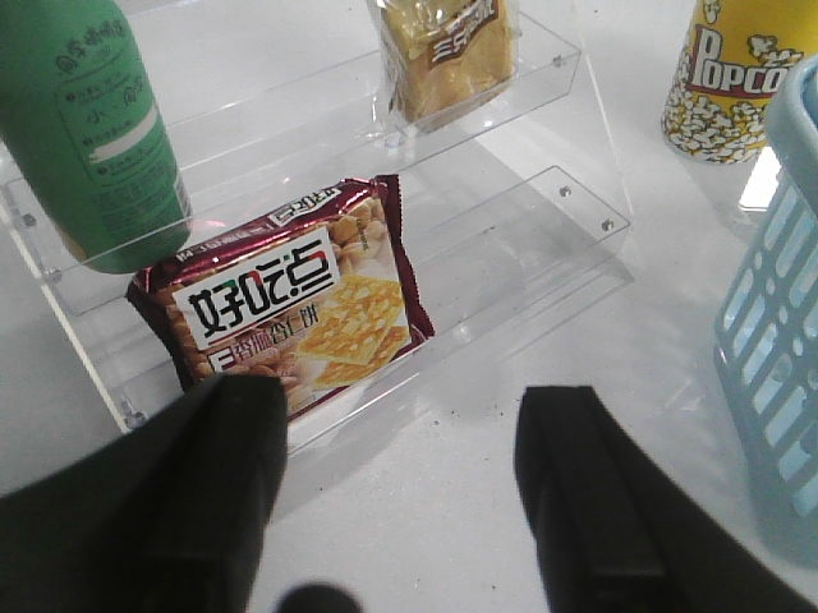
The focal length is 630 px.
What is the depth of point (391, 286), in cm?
35.9
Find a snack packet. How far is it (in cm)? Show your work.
Position in the image: (288, 314)
Endpoints: (174, 362), (408, 259)
Span in pixels = √((408 − 174)² + (362 − 259)²) = 256 px
Physical span ≈ 13.7 cm
Depth = focal length × physical span / span in pixels = 630 × 13.7 / 256 = 33.7 cm
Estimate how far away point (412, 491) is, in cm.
35.6
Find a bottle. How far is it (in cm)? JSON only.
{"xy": [83, 128], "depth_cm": 25.9}
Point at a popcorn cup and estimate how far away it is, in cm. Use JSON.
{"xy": [729, 78], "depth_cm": 47.9}
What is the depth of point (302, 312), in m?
0.328
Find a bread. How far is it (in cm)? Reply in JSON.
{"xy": [447, 51], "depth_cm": 35.1}
